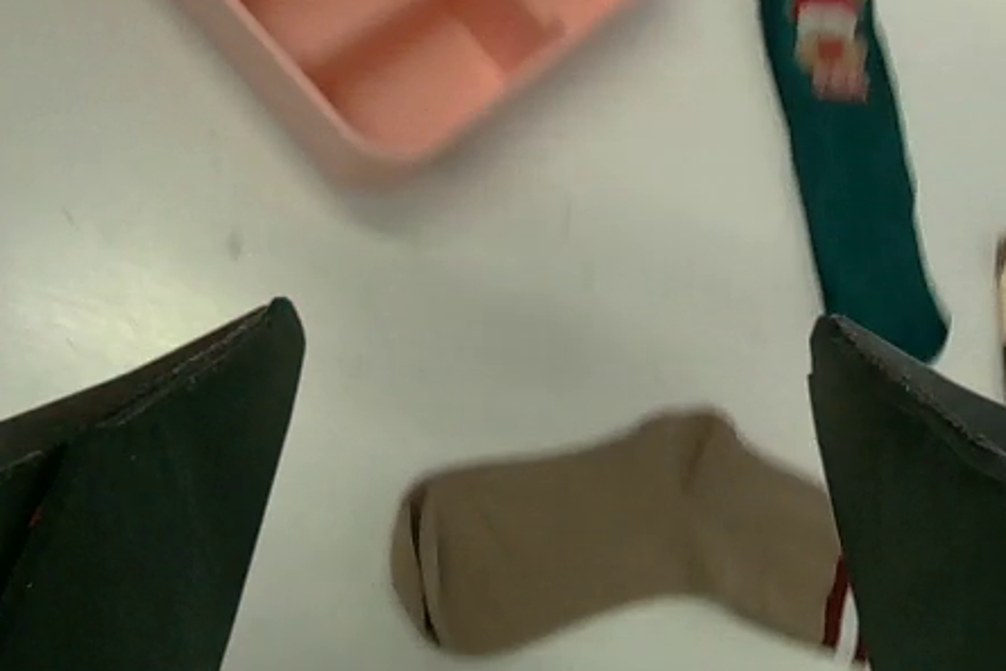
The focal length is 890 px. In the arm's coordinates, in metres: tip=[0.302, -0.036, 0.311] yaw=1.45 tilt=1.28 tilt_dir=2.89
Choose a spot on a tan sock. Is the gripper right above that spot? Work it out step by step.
Tan sock: at (508, 549)
Spot straight below the gripper: (318, 478)
Offset right in the image ~ 0.093 m
Offset up in the image ~ -0.029 m
Image right, in the arm's axes = (cos(yaw), sin(yaw)) = (cos(1.45), sin(1.45)) = (0.121, 0.993)
Image up, in the arm's axes = (-sin(yaw), cos(yaw)) = (-0.993, 0.121)
Move = offset right * image right + offset up * image up = 0.093 * (0.121, 0.993) + (-0.029) * (-0.993, 0.121) = (0.040, 0.089) m
Target = tip + move = (0.302, -0.036) + (0.040, 0.089) = (0.342, 0.053) m
Length of the move = sqrt(0.040**2 + 0.089**2) = 0.098 m
Lined up (within 0.02 m)? 0.098 >= 0.02, so no
